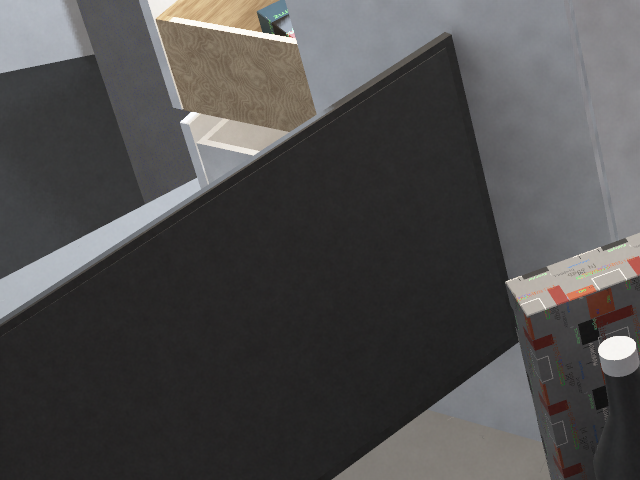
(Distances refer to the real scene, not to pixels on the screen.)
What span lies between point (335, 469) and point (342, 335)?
0.130 meters

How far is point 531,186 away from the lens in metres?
2.012

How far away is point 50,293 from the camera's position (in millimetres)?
1777

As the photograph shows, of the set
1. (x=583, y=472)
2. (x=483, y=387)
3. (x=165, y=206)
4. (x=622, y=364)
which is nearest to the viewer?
(x=622, y=364)

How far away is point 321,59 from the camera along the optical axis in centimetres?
207.8

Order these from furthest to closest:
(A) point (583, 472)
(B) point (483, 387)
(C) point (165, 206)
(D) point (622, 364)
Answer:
1. (C) point (165, 206)
2. (B) point (483, 387)
3. (A) point (583, 472)
4. (D) point (622, 364)

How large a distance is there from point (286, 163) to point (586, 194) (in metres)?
0.271

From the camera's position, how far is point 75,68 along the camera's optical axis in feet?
15.226

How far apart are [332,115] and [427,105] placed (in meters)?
0.103

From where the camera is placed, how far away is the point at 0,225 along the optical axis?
423.0 cm

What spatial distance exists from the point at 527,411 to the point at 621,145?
343mm

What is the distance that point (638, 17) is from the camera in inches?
76.75

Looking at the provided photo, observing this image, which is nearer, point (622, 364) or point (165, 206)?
point (622, 364)

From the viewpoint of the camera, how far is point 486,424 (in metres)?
2.255

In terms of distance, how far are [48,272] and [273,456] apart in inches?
28.98

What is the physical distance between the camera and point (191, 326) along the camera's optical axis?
6.157 ft

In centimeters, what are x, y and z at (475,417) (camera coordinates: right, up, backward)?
(15.1, -17.2, -225.9)

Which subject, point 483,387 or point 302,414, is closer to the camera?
point 302,414

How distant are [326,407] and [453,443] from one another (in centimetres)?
27.7

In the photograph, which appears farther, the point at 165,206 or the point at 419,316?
the point at 165,206

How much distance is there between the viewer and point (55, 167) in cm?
435.0

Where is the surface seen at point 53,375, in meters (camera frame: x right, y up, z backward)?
(-0.206, -0.105, -1.804)

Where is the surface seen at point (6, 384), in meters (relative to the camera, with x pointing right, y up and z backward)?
(-0.239, -0.110, -1.778)
